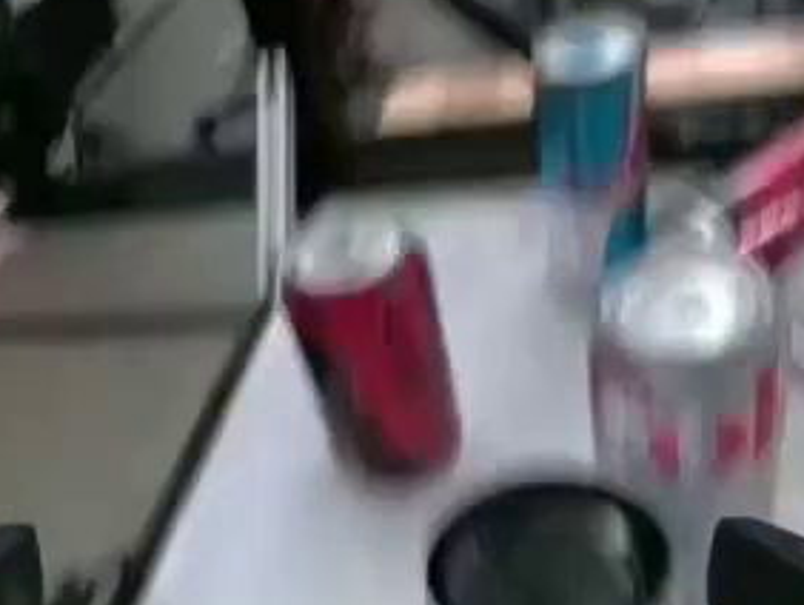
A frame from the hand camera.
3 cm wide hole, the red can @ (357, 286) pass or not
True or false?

false

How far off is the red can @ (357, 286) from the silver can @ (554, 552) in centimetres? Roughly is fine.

17 cm

